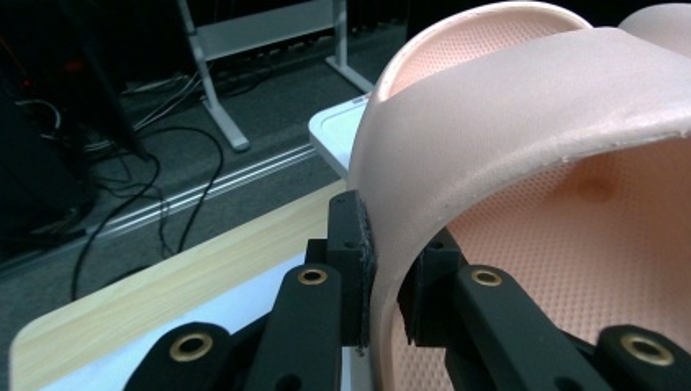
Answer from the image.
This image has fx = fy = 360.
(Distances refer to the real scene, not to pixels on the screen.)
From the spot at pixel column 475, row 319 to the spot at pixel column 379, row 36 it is 8.2 feet.
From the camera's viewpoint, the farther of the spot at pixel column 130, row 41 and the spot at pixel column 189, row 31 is the spot at pixel column 130, row 41.
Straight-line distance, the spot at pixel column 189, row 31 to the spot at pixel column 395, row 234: 5.5 feet.
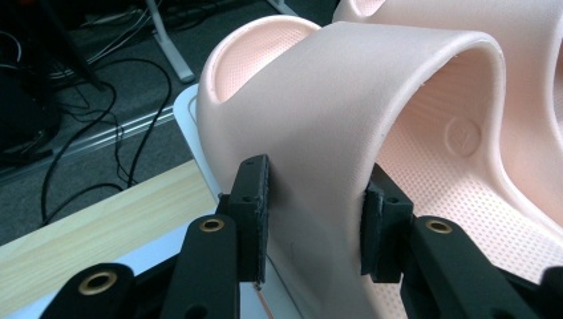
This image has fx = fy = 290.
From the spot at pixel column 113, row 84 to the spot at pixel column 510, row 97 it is 5.4 feet.
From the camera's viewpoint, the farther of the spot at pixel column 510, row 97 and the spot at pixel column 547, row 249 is the spot at pixel column 510, row 97.
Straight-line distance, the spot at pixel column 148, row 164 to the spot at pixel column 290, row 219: 4.0 feet.
